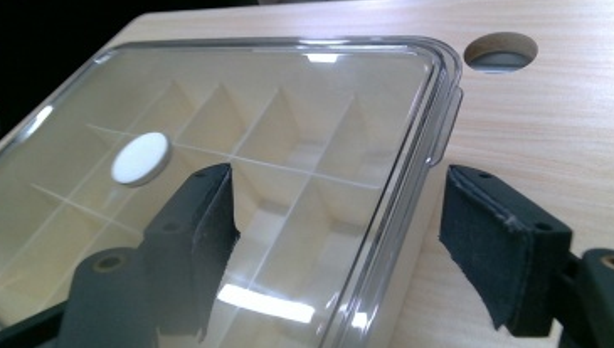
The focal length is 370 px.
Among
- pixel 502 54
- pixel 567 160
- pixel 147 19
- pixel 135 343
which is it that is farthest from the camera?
pixel 147 19

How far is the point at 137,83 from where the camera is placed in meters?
0.313

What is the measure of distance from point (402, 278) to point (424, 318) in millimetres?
28

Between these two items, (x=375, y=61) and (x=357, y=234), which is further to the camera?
(x=357, y=234)

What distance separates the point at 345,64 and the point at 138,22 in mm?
489

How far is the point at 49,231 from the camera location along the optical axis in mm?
243

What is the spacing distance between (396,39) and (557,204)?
12.1 centimetres

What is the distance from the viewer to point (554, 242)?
0.216 feet

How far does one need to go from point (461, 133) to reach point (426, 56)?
83 millimetres

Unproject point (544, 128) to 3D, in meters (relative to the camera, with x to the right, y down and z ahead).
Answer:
(0.144, -0.028, 0.220)

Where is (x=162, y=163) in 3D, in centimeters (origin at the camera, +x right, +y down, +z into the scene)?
(-7.6, -0.5, 19.1)

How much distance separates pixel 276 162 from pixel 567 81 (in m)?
0.198

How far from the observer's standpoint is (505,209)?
0.075m

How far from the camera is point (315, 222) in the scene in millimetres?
204

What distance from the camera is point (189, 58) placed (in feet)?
0.887

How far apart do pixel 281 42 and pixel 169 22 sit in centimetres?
37.3

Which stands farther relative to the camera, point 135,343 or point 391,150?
point 391,150

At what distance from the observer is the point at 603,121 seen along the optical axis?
210mm

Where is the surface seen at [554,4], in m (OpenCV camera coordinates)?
(0.192, -0.132, 0.279)

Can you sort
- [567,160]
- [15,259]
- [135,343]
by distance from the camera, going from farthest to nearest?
1. [15,259]
2. [567,160]
3. [135,343]

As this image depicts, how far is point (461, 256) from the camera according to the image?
9.3 cm

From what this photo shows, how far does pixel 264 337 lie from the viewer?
179 millimetres

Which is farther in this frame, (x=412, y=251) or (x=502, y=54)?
(x=502, y=54)
